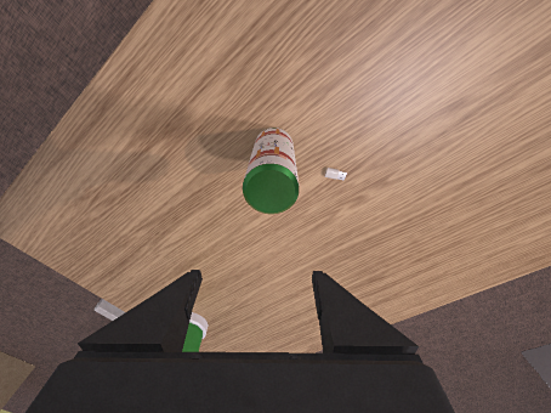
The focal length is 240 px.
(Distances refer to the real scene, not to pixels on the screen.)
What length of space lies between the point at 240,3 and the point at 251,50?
0.044 metres

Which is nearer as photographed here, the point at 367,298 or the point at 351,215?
the point at 351,215

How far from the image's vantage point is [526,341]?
1.853 metres

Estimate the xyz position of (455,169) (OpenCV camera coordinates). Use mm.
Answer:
(257, -53, 350)

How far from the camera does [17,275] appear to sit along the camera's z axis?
1586 mm

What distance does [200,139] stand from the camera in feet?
1.093

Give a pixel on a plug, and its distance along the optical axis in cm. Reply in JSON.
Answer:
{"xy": [335, 174], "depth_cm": 34.7}

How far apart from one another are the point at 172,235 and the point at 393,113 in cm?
38.6

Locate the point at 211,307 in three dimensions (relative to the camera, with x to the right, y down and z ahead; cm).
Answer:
(-13.7, 21.9, 52.6)

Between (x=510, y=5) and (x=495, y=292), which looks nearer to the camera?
(x=510, y=5)

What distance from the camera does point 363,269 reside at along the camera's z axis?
45.6cm

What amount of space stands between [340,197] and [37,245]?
0.548 metres

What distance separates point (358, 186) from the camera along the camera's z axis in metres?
0.367

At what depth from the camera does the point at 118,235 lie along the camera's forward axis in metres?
0.425

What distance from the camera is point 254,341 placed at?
0.591 m

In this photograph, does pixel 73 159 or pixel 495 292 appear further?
pixel 495 292

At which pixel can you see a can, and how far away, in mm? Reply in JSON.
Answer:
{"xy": [272, 173], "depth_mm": 213}

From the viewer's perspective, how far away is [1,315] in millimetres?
1822

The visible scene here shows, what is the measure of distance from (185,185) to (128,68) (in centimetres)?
16.1
